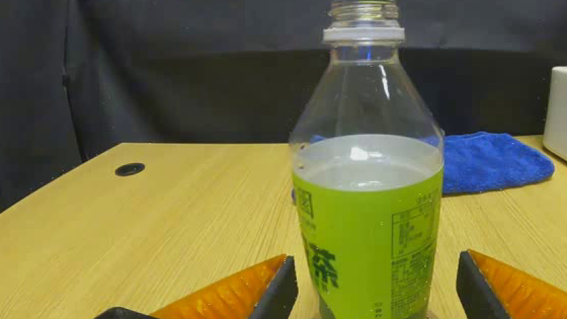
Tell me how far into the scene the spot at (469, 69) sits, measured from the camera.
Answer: roughly 15.6 in
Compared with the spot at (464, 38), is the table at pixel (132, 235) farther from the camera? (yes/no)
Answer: no
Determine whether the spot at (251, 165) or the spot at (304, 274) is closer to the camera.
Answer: the spot at (304, 274)
